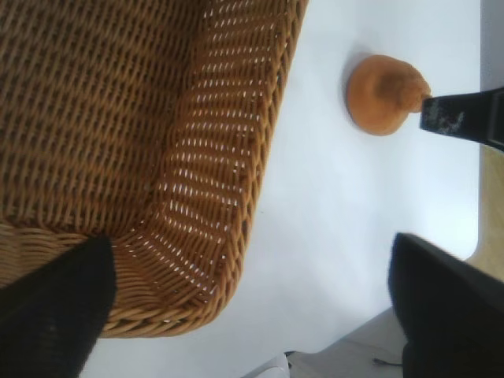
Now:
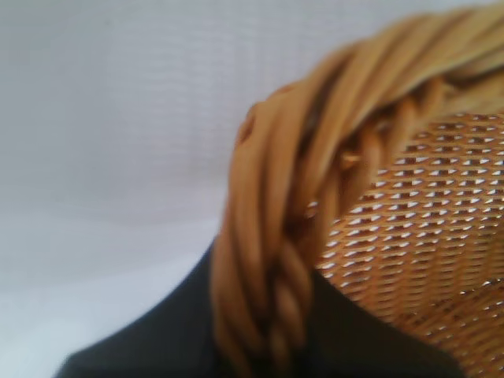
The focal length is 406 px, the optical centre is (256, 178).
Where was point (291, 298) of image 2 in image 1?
on the gripper
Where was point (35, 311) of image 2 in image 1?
out of view
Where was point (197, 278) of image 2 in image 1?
on the gripper
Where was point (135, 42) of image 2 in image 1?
out of view
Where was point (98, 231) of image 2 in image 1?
out of view
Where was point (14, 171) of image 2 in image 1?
out of view
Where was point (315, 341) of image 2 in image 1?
on the gripper
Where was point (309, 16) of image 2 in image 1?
out of view
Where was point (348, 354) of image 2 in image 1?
on the gripper
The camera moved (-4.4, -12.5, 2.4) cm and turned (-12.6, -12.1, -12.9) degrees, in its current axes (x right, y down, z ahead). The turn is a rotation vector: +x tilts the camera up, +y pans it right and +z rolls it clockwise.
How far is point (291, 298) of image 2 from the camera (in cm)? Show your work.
Match in image 1: it moves with the camera, so can't triangulate
Depth by eye ~ 8.2 cm
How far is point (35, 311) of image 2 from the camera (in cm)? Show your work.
Match in image 1: out of view, so can't triangulate
Depth by eye ~ 22.3 cm
